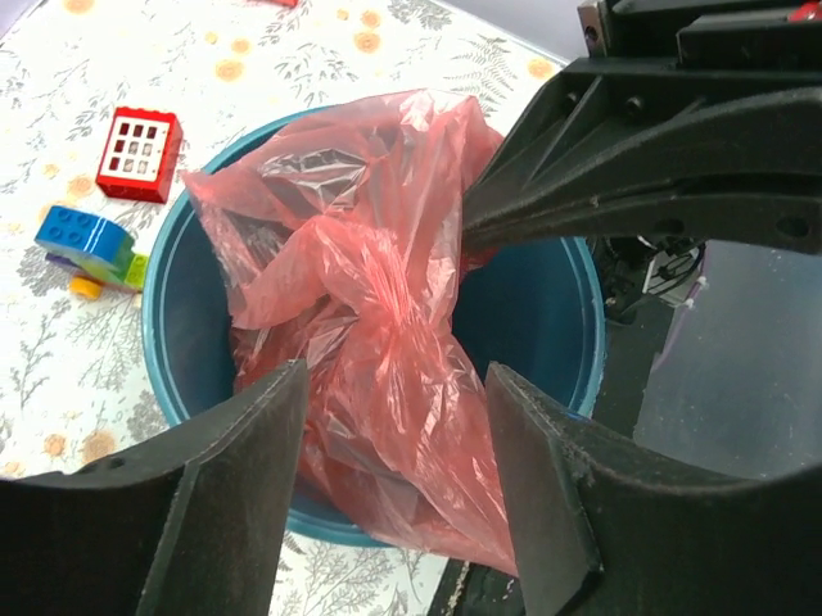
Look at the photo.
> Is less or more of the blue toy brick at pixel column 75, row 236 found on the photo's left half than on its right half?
more
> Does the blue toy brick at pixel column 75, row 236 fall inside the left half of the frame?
yes
